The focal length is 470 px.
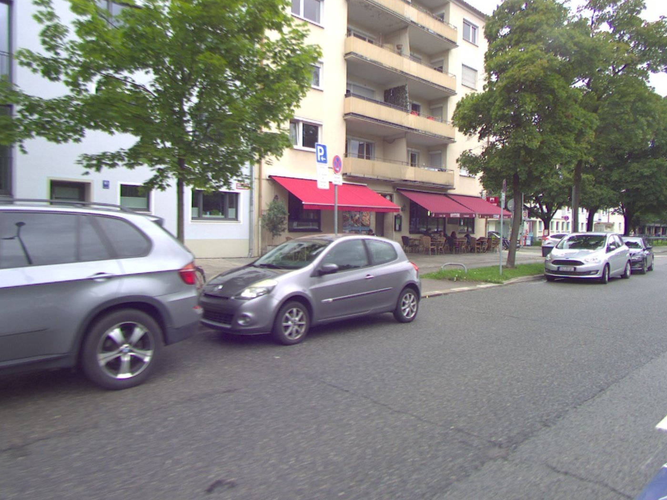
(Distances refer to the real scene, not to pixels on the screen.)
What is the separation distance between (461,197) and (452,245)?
3.51 meters

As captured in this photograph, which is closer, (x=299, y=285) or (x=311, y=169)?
(x=299, y=285)

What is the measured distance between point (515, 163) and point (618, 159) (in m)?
35.1

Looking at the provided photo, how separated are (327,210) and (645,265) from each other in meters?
12.7

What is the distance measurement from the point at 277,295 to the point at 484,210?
2332 centimetres

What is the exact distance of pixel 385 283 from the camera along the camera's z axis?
25.3ft

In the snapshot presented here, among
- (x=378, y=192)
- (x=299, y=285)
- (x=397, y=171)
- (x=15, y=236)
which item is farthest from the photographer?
(x=397, y=171)

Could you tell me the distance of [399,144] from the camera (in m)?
25.6

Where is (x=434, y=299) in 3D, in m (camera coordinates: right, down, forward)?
(2.28, 1.08, 11.00)

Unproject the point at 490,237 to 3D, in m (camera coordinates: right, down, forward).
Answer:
(9.21, -0.75, 28.74)

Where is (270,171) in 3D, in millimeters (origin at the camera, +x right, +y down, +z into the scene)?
(-2586, -3120, 19231)

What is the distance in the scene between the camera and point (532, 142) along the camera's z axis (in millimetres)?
15391

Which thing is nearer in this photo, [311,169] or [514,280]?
[514,280]

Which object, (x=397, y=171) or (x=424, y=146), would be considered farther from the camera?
(x=424, y=146)

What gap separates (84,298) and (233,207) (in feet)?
50.2

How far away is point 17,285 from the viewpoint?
12.7 ft

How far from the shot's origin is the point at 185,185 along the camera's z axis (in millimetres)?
8523

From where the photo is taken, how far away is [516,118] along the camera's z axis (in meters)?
16.1

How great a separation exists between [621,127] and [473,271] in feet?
42.5

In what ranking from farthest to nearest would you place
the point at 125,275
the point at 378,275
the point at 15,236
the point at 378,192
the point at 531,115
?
1. the point at 378,192
2. the point at 531,115
3. the point at 378,275
4. the point at 125,275
5. the point at 15,236

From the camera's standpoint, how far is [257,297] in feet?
20.1

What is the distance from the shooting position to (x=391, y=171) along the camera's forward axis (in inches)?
950

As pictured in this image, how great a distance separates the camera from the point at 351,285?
714 centimetres
